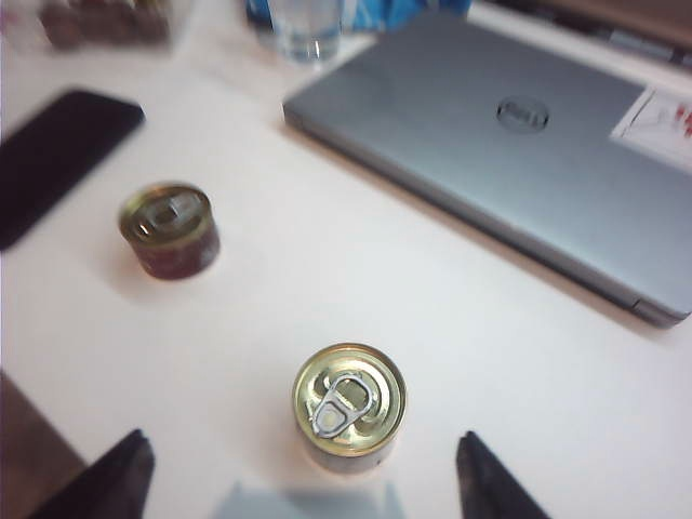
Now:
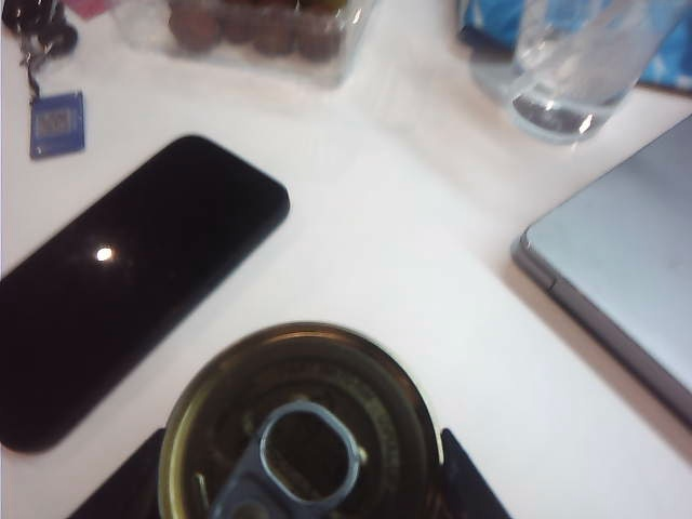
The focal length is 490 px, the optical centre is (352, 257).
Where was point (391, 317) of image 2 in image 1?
[216, 159]
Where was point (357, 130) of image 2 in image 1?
[185, 77]
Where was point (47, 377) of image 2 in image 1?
[3, 214]
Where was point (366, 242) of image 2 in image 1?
[197, 129]
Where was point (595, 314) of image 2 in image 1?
[322, 130]
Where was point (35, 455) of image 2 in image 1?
[2, 255]
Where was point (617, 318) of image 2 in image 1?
[331, 127]
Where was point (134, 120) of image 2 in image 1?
[32, 94]
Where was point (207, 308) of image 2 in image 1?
[99, 174]
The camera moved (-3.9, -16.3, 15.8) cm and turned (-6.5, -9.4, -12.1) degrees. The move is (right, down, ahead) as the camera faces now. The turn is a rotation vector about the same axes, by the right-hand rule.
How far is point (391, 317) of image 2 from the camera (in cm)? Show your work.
Same point in image 1: (216, 159)
Lens distortion: small
Corrected for the turn = (216, 159) rotated by (6.5, 9.4, 12.1) degrees = (325, 85)
Disparity in y = 85 - 317 = -232 px
Pixels from centre = 85 - 257 = -172 px
Depth = (focal length * move down - pixels from centre * move ahead) / disparity = (490 * (-16.3) - (-172) * 15.8) / (-232) = (-7987 - (-2717.6)) / (-232) = -5269.4 / (-232) = 22.7 cm
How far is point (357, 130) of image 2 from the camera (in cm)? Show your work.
Same point in image 1: (185, 77)
Lens distortion: small
Corrected for the turn = (185, 77) rotated by (6.5, 9.4, 12.1) degrees = (311, -5)
Disparity in y = -5 - 130 = -135 px
Pixels from centre = -5 - 257 = -262 px
Depth = (focal length * move down - pixels from centre * move ahead) / disparity = (490 * (-16.3) - (-262) * 15.8) / (-135) = (-7987 - (-4139.6)) / (-135) = -3847.4 / (-135) = 28.5 cm
